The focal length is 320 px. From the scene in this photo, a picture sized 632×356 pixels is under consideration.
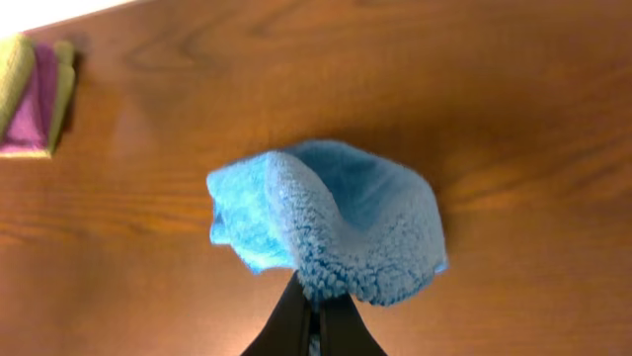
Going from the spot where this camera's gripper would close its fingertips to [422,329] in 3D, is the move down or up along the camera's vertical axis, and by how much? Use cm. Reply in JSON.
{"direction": "down", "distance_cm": 9.8}

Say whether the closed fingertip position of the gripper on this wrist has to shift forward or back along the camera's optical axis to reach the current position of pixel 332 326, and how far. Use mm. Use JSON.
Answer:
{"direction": "back", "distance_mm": 34}

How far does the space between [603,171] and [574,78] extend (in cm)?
9.1

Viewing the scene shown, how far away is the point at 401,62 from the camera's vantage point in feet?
1.125

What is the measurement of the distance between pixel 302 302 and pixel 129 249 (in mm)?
369

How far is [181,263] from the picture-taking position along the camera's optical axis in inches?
13.73

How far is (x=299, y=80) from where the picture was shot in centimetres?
36.8

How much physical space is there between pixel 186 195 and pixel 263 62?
0.596ft

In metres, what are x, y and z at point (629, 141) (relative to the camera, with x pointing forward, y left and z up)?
(0.273, -0.272, 0.030)

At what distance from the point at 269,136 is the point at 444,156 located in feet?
0.608

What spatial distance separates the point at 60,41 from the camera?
1.617 ft

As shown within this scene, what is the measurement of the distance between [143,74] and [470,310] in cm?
47.1

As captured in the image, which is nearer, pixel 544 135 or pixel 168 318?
pixel 544 135

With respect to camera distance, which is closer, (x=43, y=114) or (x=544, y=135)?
(x=544, y=135)

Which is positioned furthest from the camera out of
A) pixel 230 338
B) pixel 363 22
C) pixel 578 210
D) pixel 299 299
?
pixel 363 22

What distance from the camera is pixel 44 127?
0.428m

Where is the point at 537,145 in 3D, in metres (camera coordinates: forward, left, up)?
(0.290, -0.205, 0.028)

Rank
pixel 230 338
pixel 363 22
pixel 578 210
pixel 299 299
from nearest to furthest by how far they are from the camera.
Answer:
pixel 299 299, pixel 578 210, pixel 230 338, pixel 363 22

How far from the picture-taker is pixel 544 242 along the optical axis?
0.270 meters

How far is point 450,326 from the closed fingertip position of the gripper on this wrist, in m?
0.233

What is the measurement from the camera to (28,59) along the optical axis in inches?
16.40

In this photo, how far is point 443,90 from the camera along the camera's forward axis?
324 millimetres

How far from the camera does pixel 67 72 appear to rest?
1.488 feet

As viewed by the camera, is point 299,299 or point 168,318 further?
point 168,318

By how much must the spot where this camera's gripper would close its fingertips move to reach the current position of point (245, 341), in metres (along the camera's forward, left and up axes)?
(0.217, 0.066, -0.126)

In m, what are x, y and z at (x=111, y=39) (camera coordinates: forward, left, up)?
(0.466, 0.297, 0.202)

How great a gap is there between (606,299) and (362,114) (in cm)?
25.7
